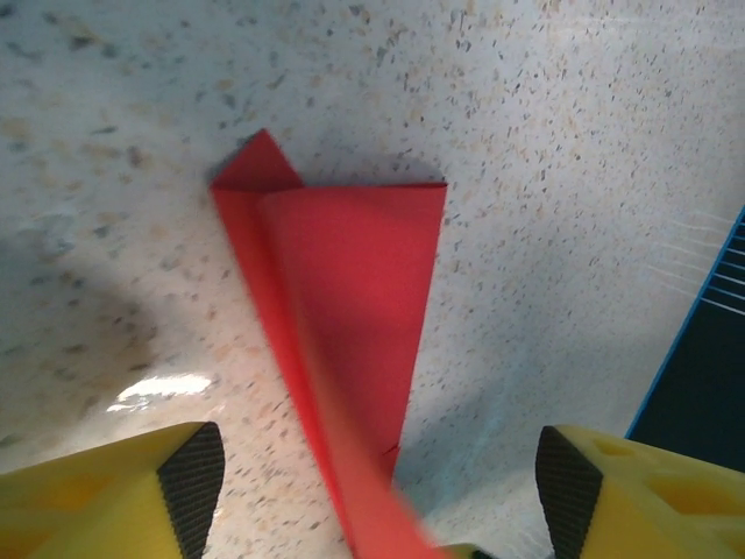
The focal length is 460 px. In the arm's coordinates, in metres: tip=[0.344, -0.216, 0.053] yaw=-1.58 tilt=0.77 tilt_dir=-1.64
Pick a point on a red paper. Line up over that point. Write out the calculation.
Red paper: pixel (334, 261)
Going straight down, the gripper lands at: (272, 354)
Error right in the picture ≈ 0.021 m
Error up in the picture ≈ 0.020 m
Picture right, in the arm's axes = (cos(yaw), sin(yaw)) = (cos(-1.58), sin(-1.58)) = (-0.009, -1.000)
Picture up, in the arm's axes = (-sin(yaw), cos(yaw)) = (1.000, -0.009)
Move = error right · picture right + error up · picture up = 0.021 · (-0.009, -1.000) + 0.020 · (1.000, -0.009) = (0.020, -0.021) m
Goal = tip + move = (0.344, -0.216) + (0.020, -0.021) = (0.364, -0.237) m
Length of the move = √(0.020² + (-0.021)²) = 0.029 m
Lined up already (within 0.02 m)? 0.029 ≥ 0.02, so no
